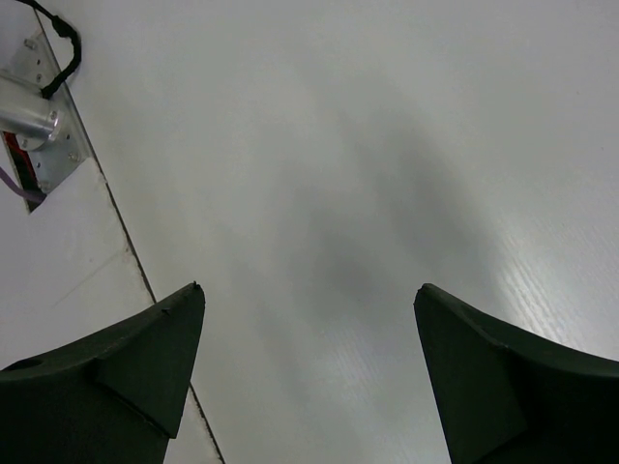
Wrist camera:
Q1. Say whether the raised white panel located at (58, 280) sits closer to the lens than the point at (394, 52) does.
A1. no

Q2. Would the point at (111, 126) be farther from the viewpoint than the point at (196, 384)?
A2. yes

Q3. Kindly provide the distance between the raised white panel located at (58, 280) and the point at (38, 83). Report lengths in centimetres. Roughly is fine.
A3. roughly 25 centimetres

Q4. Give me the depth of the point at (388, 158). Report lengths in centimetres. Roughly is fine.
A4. The camera is 32 centimetres from the point at (388, 158).

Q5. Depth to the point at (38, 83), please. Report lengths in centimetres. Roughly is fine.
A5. I'd estimate 48 centimetres.

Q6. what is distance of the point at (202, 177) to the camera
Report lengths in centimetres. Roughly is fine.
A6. 39 centimetres.

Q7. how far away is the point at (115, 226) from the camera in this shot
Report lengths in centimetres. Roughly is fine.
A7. Roughly 43 centimetres from the viewpoint.

